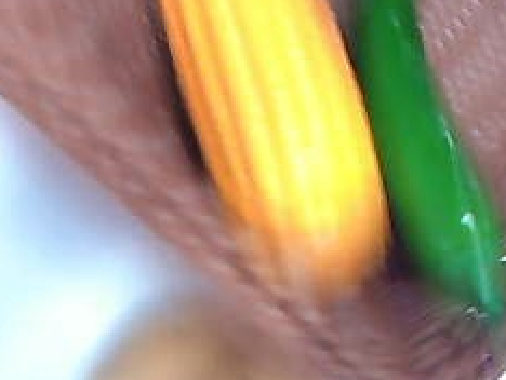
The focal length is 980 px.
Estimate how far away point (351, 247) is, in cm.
29.2
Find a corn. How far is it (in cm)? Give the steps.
Position in the image: (273, 96)
Edges: (180, 82), (335, 29)
Apparent size = sqrt((335 - 180)**2 + (82 - 29)**2) = 164 px
Physical size ~ 5.1 cm
Depth = focal length * physical size / apparent size = 980 * 5.1 / 164 = 30.5 cm
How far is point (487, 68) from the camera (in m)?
0.386
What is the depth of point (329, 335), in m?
0.285
